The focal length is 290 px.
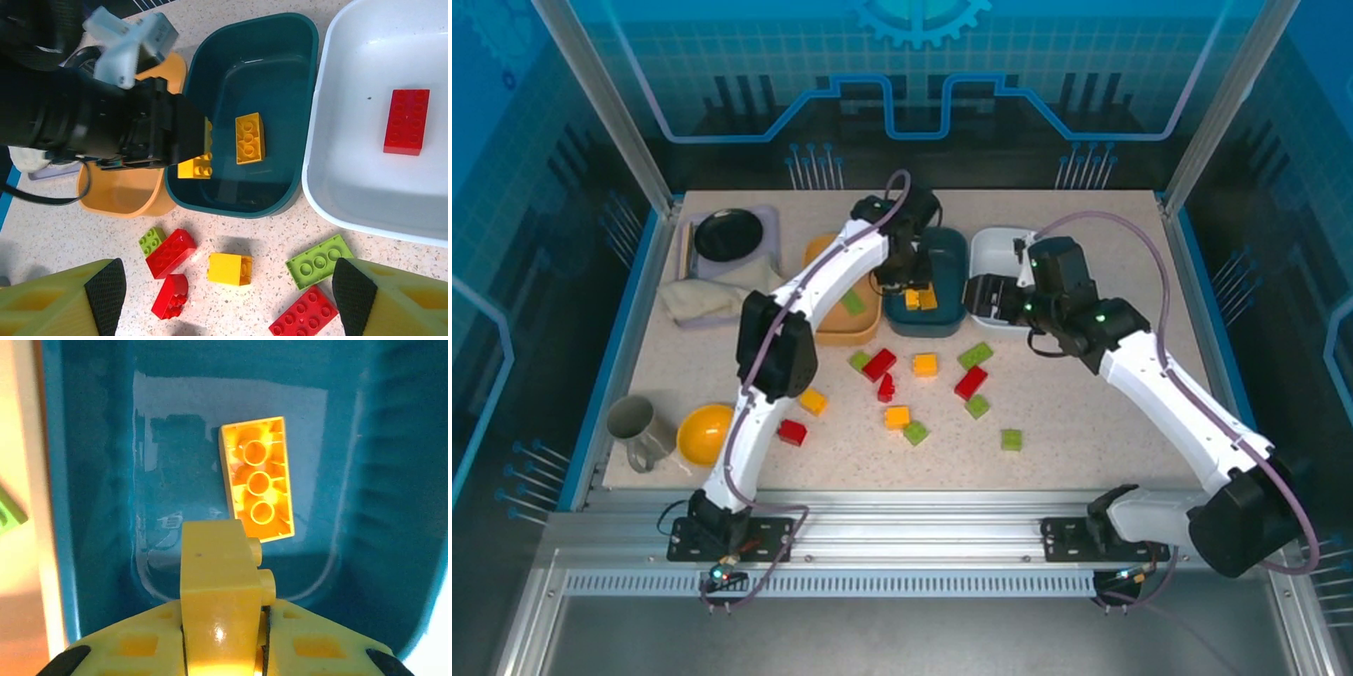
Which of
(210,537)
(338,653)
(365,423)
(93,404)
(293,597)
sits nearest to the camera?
(338,653)

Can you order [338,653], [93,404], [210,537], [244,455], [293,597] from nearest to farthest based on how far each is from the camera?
[338,653] → [210,537] → [93,404] → [244,455] → [293,597]

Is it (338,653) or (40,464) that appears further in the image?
(40,464)

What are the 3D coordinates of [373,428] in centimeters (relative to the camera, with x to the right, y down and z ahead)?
(8.8, -4.7, 16.7)

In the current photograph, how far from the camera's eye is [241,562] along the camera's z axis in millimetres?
74

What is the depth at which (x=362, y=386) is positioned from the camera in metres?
0.17

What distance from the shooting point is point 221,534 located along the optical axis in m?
0.09

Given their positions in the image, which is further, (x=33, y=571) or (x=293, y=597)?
(x=293, y=597)

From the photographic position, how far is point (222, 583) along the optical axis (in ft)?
0.22

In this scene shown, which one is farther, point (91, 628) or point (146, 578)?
point (146, 578)

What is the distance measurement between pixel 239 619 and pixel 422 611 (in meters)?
0.12

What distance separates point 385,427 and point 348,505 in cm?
4.9

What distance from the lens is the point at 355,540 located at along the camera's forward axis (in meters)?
0.18

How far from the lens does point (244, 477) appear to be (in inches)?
5.86

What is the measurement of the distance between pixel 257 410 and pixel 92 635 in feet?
0.45

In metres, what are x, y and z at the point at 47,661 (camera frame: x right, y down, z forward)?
(-0.111, 0.097, 0.177)

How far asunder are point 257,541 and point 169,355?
11.2 centimetres

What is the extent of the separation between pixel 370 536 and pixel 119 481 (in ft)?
0.48

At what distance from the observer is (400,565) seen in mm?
149

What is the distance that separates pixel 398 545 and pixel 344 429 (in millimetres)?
73

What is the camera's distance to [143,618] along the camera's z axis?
75 mm

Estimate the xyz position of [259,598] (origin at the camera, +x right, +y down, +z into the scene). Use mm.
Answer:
(8, 21, 68)

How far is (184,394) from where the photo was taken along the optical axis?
6.01 inches
